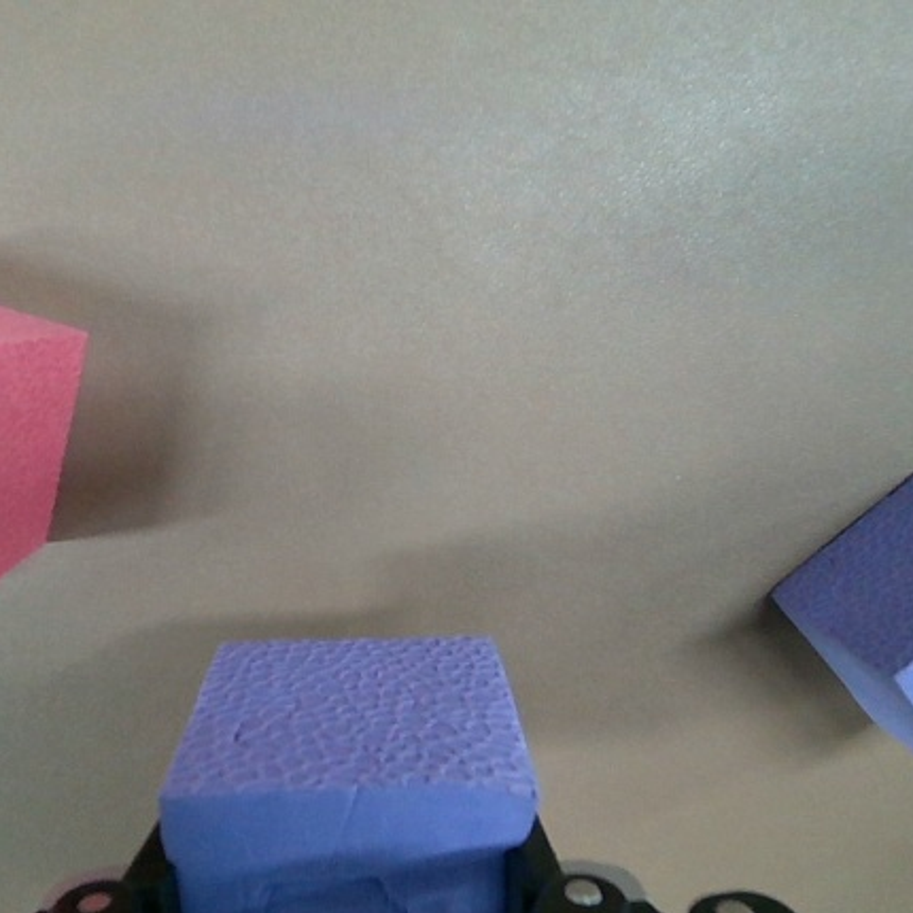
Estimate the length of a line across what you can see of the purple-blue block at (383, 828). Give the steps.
Physical size ≈ 5.5 cm
Endpoints: (162, 834), (532, 825)
Size in pixels = sqrt((532 - 162)^2 + (834 - 825)^2) = 370 px
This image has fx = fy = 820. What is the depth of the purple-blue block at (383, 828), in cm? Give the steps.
Distance = focal length * physical size / size in pixels = 820 * 5.5 / 370 = 12.2 cm
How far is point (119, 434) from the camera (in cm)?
21.9
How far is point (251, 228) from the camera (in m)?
0.208
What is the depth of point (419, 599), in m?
0.234
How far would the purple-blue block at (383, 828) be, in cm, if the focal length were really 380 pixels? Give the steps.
Distance = focal length * physical size / size in pixels = 380 * 5.5 / 370 = 5.6 cm
